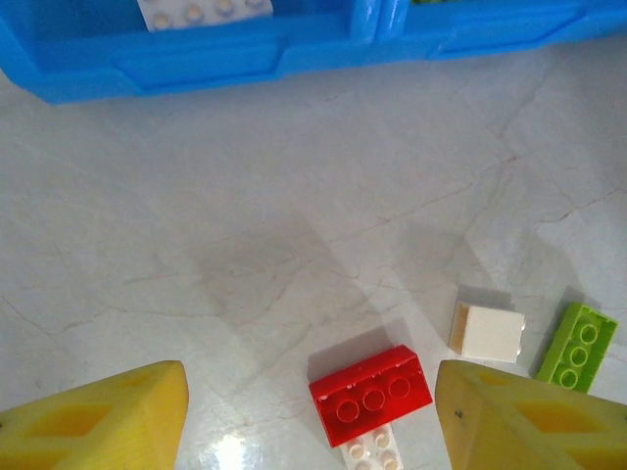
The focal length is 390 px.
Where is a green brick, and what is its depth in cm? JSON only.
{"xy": [582, 338], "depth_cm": 25.4}
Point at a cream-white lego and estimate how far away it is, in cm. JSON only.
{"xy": [484, 333], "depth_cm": 23.3}
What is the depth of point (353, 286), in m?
0.23
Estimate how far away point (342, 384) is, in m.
0.21
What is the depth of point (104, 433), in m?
0.06
